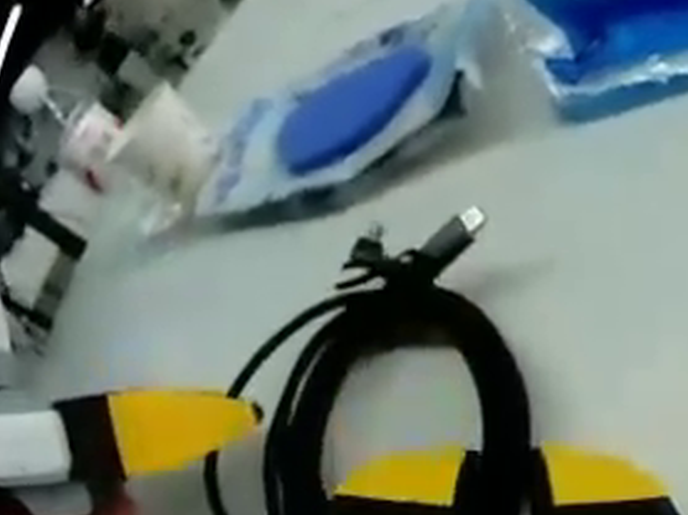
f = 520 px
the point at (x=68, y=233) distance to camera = 75.1 centimetres
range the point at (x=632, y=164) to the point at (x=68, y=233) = 80.9 centimetres
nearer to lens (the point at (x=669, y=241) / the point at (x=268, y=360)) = the point at (x=669, y=241)
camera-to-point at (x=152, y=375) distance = 30.7 centimetres
